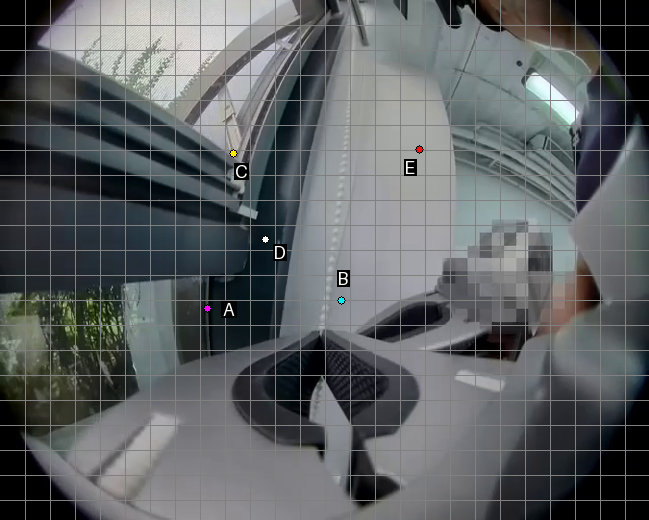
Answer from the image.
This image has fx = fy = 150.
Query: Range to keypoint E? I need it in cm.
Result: 18.1 cm
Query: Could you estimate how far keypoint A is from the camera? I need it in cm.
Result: 23.0 cm
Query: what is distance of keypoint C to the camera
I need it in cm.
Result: 19.1 cm
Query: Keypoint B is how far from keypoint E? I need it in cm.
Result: 25.8 cm
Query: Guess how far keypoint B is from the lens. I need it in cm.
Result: 21.4 cm
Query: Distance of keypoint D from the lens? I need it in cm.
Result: 20.0 cm
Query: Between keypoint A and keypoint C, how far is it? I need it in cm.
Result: 26.4 cm
